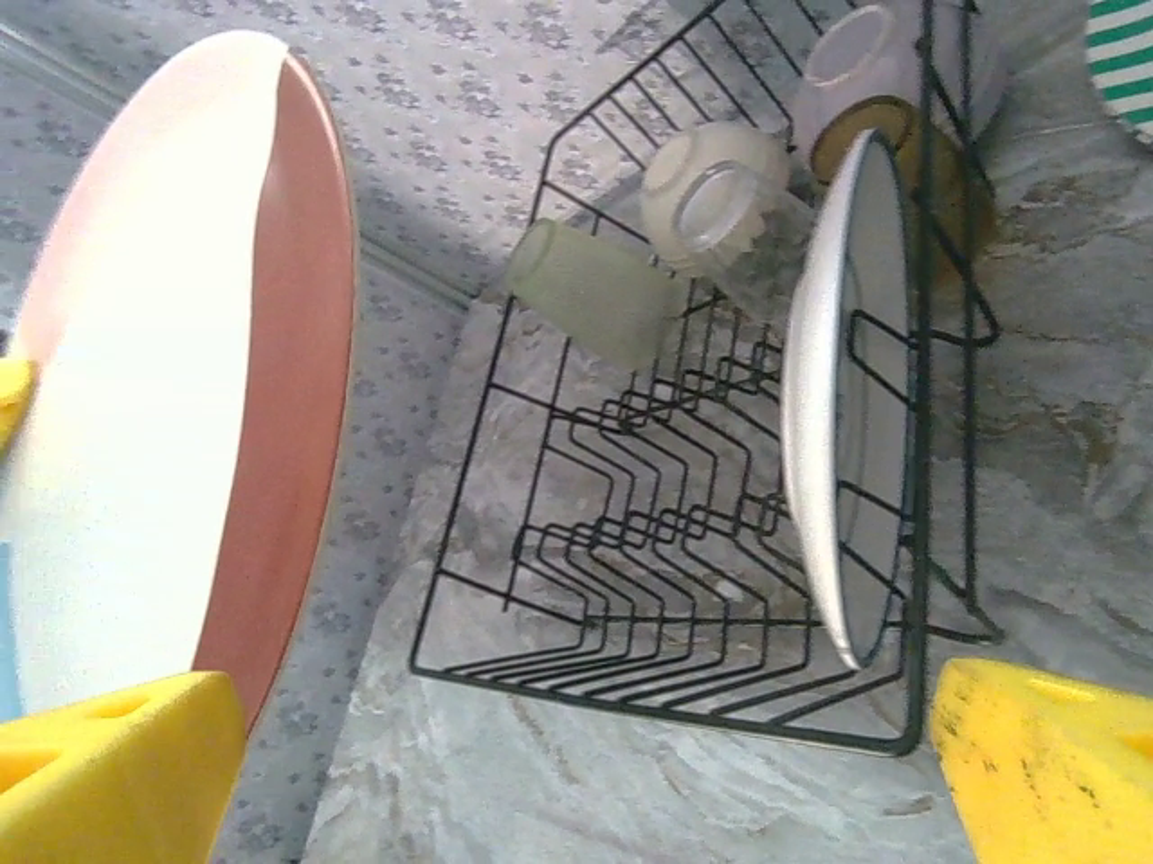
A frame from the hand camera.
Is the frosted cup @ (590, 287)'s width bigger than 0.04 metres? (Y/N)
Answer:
Y
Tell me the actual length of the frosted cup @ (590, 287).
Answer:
0.125 metres
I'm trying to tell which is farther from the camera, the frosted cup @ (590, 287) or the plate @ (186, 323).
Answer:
the frosted cup
